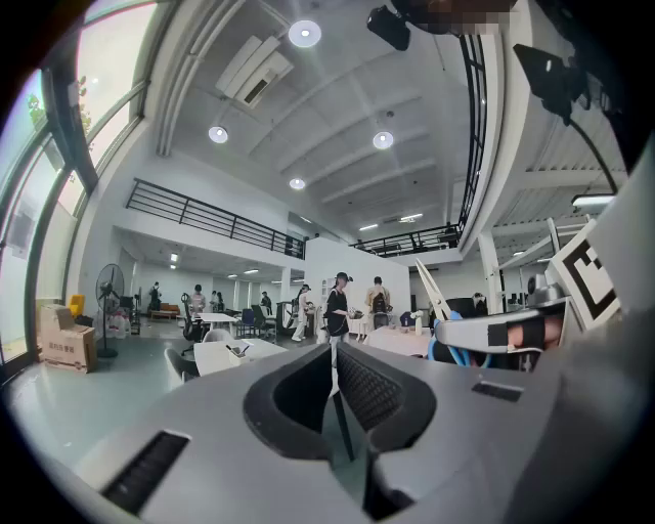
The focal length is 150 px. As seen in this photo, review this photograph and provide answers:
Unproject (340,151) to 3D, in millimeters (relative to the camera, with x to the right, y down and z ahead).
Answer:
(399, -3704, 4457)

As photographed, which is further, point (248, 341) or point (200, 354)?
point (248, 341)

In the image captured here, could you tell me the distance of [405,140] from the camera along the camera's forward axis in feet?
12.363

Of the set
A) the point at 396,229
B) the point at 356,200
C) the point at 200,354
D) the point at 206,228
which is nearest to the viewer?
the point at 200,354

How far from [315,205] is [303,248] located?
2214 mm

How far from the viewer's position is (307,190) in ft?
20.778

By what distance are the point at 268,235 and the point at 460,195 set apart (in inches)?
320.81

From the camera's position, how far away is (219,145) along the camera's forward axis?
11.670 feet

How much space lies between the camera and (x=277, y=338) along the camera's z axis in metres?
3.933

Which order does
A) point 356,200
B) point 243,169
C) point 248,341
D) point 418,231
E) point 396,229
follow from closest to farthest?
1. point 248,341
2. point 243,169
3. point 418,231
4. point 356,200
5. point 396,229

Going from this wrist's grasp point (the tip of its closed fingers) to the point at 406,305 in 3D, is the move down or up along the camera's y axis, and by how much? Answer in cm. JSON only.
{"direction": "down", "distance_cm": 102.2}

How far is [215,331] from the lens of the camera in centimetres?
133.8

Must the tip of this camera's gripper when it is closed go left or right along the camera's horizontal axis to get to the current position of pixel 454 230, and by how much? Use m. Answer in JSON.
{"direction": "right", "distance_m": 4.340}

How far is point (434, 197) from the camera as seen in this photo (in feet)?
19.400

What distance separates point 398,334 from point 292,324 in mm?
3427

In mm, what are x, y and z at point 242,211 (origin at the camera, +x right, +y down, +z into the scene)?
(-2662, -1620, 4284)

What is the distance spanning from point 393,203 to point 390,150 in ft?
9.159

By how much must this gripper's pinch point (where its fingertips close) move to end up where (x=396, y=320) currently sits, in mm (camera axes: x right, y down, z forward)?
(1762, 1433, 3570)

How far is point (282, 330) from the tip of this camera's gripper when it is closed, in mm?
4751

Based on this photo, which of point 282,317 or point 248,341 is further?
point 282,317

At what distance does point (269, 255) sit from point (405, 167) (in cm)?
568.7

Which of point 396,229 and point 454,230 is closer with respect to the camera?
point 454,230

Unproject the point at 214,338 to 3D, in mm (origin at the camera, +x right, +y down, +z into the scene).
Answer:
(-1176, 773, 1294)

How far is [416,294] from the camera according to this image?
17.268 feet

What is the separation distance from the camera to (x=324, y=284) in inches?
200.81

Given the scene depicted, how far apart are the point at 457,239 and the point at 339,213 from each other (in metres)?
5.461

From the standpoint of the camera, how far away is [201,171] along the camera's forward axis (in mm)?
3242
